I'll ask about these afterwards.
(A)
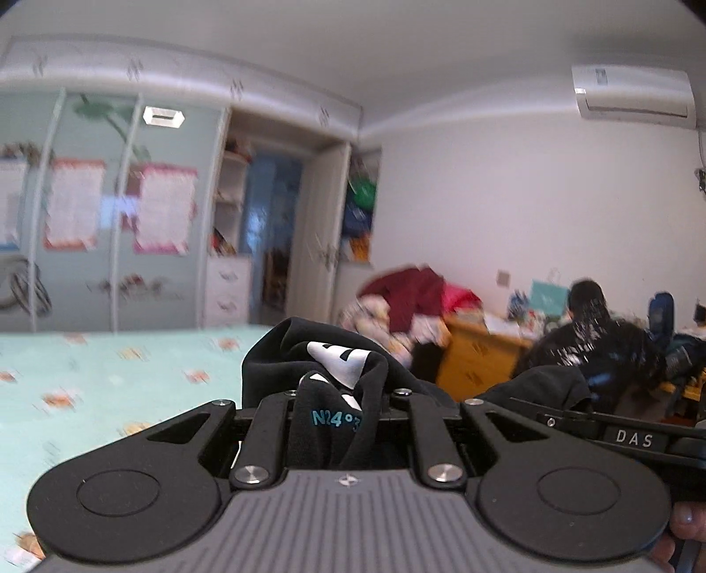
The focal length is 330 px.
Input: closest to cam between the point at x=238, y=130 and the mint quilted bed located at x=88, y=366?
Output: The mint quilted bed located at x=88, y=366
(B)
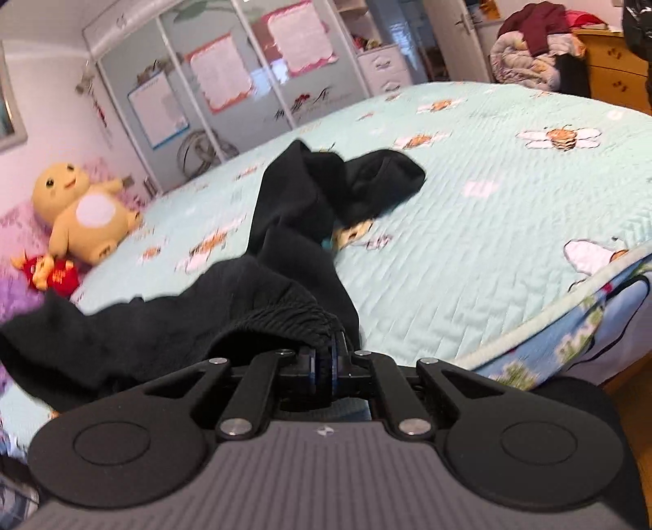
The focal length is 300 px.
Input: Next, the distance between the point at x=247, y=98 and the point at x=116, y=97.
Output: 1.25 m
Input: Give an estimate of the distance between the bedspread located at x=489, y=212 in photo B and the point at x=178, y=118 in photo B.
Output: 2.60 m
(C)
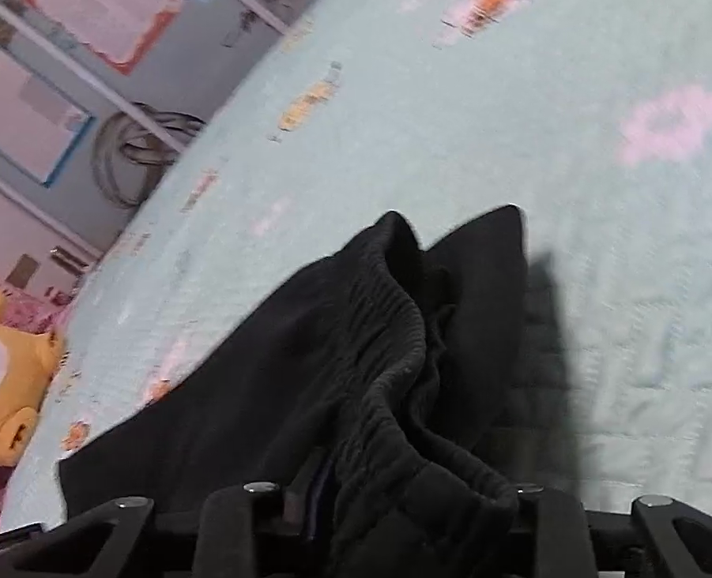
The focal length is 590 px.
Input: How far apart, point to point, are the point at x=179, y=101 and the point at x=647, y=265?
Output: 2.44 m
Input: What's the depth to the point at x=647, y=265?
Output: 0.20 m
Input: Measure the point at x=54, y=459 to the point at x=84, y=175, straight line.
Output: 1.92 m
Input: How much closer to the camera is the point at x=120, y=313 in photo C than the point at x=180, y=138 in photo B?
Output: 1.19 m
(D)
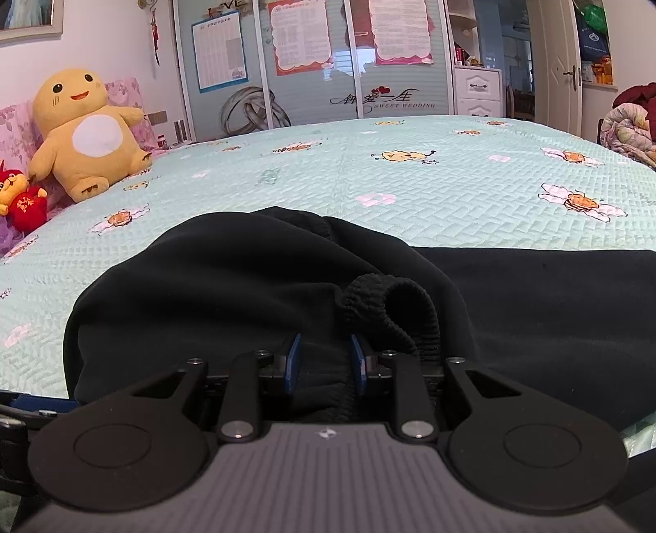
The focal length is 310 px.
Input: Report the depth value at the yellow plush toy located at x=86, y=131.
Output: 0.76 m
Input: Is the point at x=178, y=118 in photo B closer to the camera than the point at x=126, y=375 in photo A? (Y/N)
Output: N
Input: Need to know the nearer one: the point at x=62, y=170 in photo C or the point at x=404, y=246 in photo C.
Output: The point at x=404, y=246 in photo C
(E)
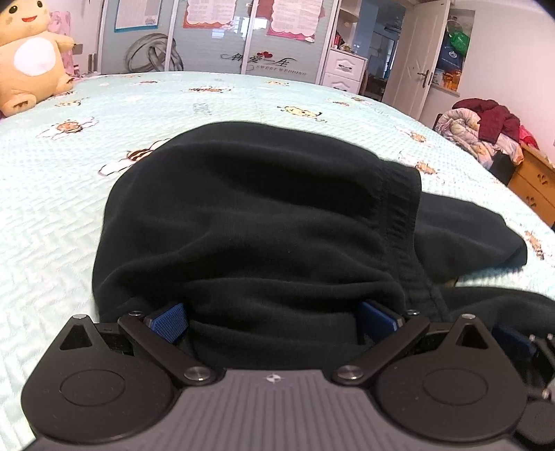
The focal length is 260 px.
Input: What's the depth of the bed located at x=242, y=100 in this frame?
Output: 0.63 m
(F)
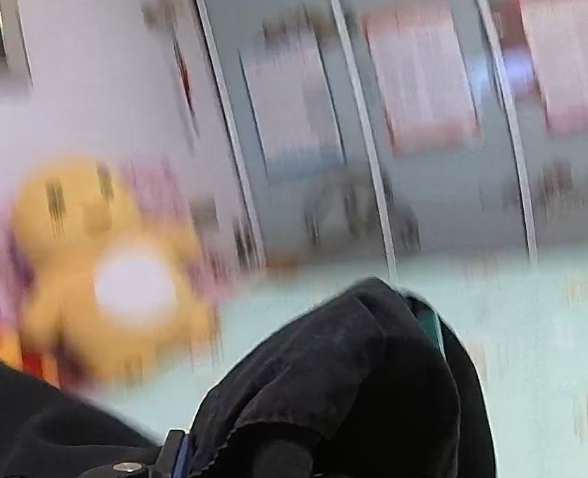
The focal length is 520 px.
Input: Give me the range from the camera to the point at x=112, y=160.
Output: 1.83 m
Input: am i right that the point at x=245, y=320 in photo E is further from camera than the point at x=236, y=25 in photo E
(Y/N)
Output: N
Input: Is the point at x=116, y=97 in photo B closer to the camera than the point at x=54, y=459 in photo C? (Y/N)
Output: N
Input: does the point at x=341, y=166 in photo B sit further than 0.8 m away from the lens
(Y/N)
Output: N
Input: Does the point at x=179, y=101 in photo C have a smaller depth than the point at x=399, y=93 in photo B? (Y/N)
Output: N
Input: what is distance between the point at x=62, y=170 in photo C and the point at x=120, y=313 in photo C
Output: 1.75 m
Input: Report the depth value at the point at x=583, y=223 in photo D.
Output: 0.26 m
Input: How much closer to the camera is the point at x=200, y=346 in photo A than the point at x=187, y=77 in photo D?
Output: 0.55 m
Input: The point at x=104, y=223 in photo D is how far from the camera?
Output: 0.47 m
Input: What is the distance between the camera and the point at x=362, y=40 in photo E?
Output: 3.15 m
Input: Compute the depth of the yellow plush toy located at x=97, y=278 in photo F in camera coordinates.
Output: 1.19 m
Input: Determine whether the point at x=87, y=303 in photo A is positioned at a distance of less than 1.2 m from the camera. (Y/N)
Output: N
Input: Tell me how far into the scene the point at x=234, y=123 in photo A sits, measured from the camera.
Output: 2.34 m
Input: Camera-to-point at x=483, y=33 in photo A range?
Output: 1.37 m
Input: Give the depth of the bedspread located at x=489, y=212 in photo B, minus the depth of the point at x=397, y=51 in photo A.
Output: -1.47 m
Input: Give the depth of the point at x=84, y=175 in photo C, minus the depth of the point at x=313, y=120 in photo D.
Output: 0.39 m
